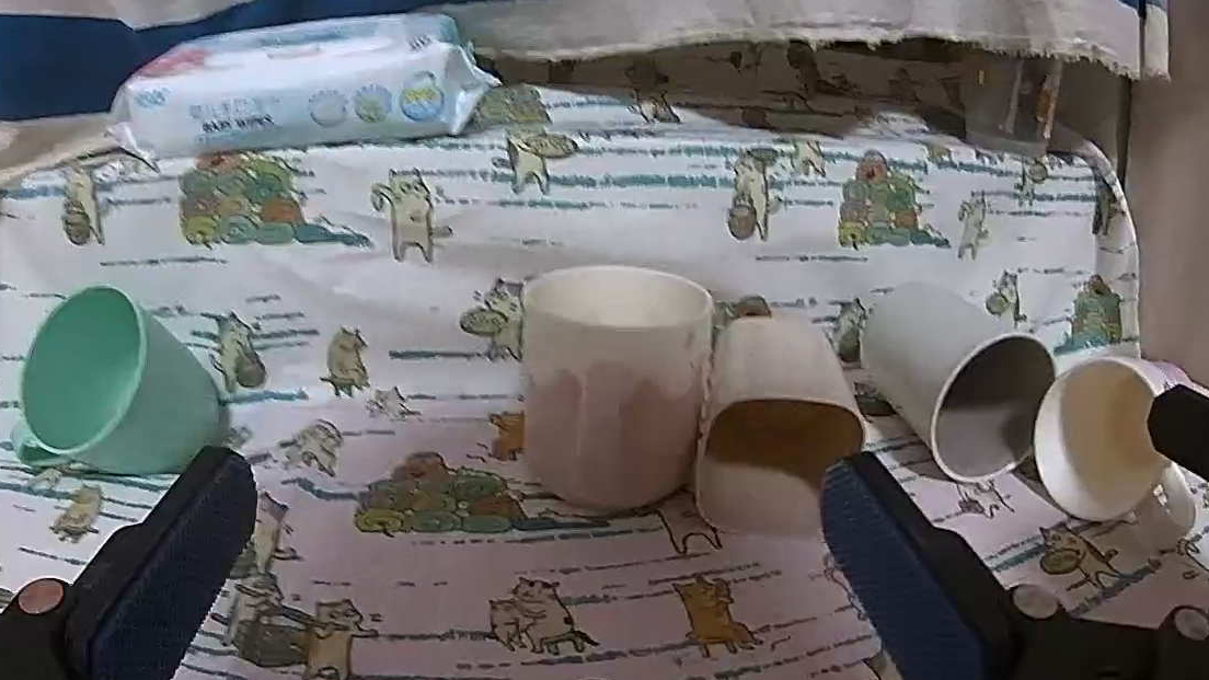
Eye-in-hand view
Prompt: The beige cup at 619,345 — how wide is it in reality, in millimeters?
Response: Somewhere near 74 millimeters.

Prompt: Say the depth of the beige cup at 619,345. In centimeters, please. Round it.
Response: That's 26 centimeters.

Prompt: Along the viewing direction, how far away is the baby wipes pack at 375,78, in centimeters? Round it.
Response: Maybe 33 centimeters.

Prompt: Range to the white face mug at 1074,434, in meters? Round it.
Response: Its depth is about 0.24 meters.

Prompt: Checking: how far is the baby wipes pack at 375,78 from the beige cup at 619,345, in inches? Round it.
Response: They're about 7 inches apart.

